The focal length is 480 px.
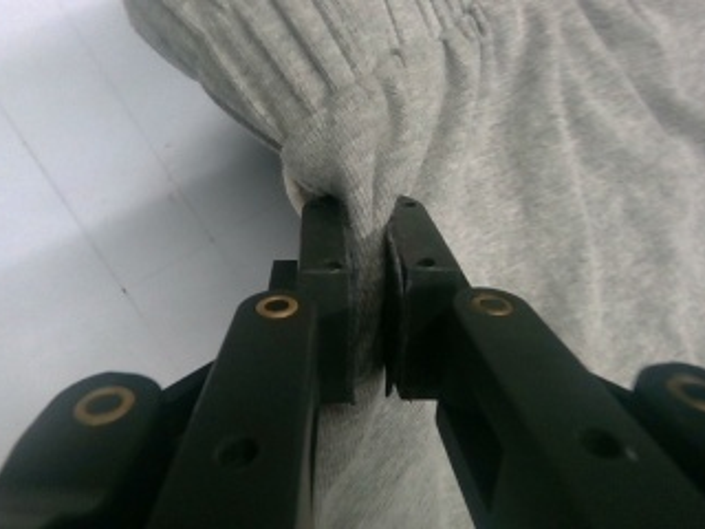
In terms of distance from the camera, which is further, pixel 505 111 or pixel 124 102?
pixel 505 111

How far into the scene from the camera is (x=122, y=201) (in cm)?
14.1

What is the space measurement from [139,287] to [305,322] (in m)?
0.086

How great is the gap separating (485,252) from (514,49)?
0.082m

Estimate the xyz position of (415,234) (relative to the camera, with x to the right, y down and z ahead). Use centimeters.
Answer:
(1.3, -0.6, 10.0)

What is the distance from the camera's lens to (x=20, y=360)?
12.8 cm

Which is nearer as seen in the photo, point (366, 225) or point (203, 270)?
point (366, 225)

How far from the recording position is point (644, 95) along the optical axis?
0.208 meters

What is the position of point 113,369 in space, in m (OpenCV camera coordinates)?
(-0.069, 0.030, 0.135)

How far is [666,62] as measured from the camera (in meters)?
0.216

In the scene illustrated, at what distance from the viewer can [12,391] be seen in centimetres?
12.7

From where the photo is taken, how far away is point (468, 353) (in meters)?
0.075

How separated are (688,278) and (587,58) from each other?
0.099 meters

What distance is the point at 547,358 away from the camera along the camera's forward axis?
0.069m

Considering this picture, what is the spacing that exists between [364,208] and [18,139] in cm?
10.6

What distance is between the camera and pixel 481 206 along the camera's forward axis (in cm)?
16.7

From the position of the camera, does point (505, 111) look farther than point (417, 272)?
Yes
